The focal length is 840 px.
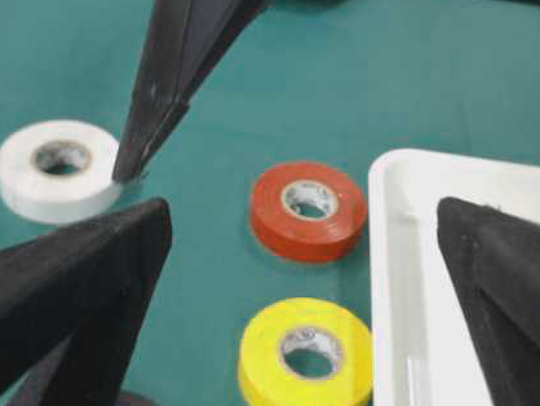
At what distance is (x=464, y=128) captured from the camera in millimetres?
619

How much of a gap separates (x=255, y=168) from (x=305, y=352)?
0.15 m

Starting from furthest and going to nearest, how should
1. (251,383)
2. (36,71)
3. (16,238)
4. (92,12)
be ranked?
(92,12) → (36,71) → (16,238) → (251,383)

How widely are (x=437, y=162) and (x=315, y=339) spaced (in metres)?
0.15

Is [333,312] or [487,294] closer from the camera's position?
[487,294]

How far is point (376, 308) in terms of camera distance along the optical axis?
43.6 centimetres

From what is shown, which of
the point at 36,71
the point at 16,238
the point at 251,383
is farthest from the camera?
the point at 36,71

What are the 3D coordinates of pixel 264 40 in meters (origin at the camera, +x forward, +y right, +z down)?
(0.668, -0.005, -0.130)

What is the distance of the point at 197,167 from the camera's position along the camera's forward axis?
550 millimetres

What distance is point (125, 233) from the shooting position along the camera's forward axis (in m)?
0.13

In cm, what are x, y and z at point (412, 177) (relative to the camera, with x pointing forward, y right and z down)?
(52.7, 9.0, -1.6)

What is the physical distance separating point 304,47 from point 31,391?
56.9 centimetres

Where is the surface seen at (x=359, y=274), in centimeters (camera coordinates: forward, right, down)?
(50.1, 5.4, 4.3)

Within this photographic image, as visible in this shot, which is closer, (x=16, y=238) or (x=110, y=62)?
(x=16, y=238)

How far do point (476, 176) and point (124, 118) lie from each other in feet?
0.78

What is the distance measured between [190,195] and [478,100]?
0.26 m

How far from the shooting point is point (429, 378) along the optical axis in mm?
451

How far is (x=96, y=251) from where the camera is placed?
0.12 meters

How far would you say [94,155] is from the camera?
52.2 centimetres

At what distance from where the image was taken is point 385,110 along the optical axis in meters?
0.62

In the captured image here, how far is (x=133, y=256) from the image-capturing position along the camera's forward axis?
5.32 inches
